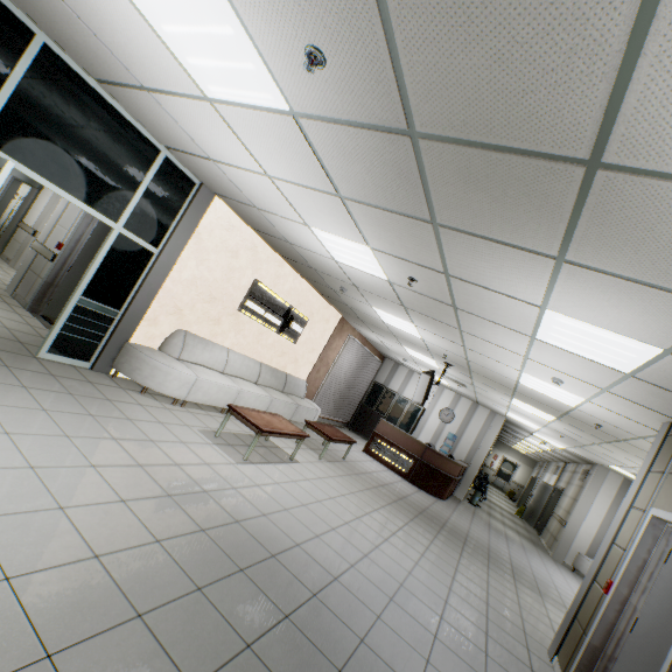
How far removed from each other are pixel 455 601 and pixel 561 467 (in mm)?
16264

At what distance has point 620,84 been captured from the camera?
1517 millimetres

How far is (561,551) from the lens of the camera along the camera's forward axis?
1171cm

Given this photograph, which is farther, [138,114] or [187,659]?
[138,114]

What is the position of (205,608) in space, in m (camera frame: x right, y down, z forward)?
(-0.86, 1.79, 2.40)

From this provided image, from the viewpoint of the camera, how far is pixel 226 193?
5.57m

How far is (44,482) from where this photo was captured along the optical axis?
269 centimetres

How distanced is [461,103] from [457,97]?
0.12ft

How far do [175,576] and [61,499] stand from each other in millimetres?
1002

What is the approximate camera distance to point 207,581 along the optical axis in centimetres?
263

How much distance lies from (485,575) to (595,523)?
7.82 metres

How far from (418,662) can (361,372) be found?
10861 millimetres

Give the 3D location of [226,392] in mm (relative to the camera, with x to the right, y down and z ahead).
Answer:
(-2019, 1045, 6802)

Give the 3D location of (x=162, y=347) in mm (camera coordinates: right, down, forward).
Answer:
(-2933, 189, 6222)

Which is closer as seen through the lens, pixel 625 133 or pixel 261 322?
pixel 625 133

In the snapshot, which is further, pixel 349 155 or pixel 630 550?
pixel 630 550

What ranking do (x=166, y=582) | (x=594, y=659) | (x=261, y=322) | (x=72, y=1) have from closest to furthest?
(x=166, y=582) → (x=72, y=1) → (x=594, y=659) → (x=261, y=322)

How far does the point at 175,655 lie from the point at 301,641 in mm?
969

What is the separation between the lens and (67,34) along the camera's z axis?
3500 millimetres

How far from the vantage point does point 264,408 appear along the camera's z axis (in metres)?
8.06

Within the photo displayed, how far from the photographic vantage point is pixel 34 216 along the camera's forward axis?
32.5ft

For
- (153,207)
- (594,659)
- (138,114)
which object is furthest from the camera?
(153,207)

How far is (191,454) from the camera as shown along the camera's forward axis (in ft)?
15.0
